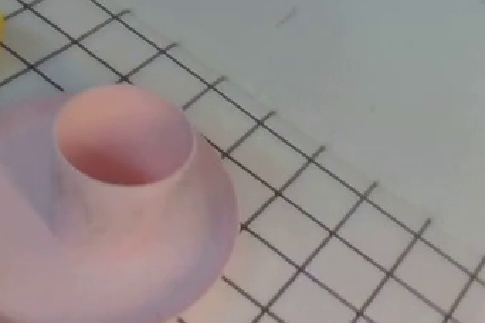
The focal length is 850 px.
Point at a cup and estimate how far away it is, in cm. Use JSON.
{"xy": [124, 148], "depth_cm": 53.0}
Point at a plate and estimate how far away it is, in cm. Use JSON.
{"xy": [9, 265], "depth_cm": 50.6}
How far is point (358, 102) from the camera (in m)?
0.623
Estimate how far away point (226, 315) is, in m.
0.537
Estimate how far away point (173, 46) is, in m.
0.684
